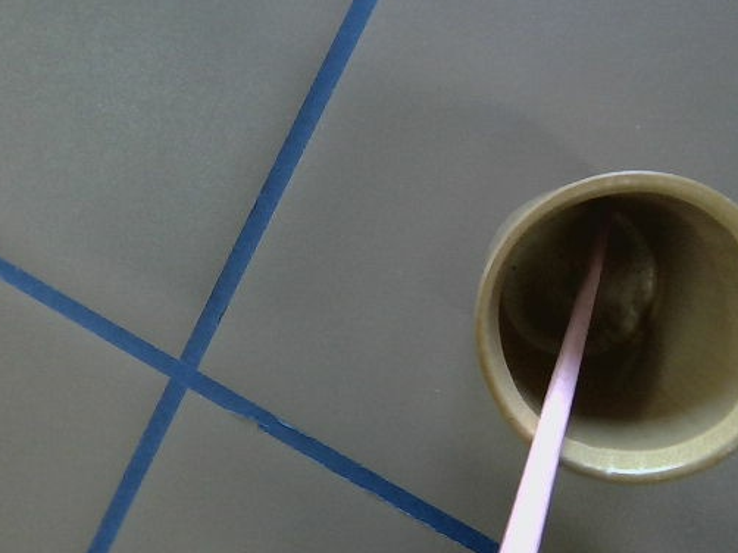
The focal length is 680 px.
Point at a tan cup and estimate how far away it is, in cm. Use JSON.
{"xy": [691, 333], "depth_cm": 23.9}
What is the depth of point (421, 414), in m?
0.323
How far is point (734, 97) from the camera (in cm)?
29.3
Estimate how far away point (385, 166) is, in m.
0.316
